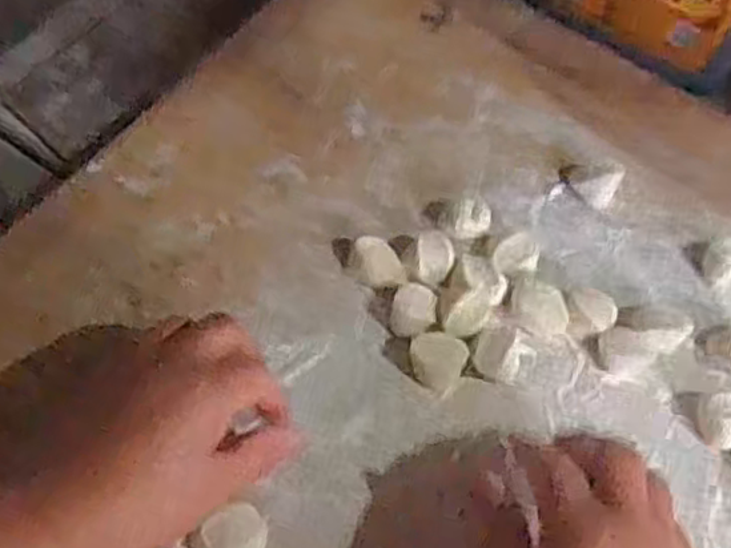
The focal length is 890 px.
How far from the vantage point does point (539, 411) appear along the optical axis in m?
0.47

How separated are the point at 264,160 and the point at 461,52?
0.15m

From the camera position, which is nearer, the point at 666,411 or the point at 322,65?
the point at 666,411

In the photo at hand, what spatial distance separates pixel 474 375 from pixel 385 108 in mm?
184

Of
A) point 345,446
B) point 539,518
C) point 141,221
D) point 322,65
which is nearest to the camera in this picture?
point 539,518

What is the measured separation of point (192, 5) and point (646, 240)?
33.5 cm

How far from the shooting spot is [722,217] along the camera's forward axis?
54.2cm

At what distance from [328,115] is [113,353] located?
8.77 inches

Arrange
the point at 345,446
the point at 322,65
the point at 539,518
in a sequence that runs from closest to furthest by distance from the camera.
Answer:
the point at 539,518 < the point at 345,446 < the point at 322,65

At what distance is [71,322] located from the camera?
18.02 inches

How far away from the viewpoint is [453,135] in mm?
549

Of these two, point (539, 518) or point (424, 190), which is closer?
point (539, 518)

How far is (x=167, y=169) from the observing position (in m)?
0.52

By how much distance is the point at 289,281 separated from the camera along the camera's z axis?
0.49 meters

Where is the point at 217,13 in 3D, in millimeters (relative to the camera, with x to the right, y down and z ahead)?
(-102, -180, 613)

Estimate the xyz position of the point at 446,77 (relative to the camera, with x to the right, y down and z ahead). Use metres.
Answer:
(0.051, -0.124, 0.569)

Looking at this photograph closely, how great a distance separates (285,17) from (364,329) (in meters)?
0.23

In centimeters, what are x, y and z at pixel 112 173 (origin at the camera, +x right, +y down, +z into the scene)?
(-14.7, -5.9, 51.0)

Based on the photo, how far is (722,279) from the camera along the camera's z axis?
1.683ft

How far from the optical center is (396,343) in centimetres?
47.3

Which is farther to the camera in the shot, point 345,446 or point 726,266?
point 726,266

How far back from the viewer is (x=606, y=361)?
479mm

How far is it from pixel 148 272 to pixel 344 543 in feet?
0.58
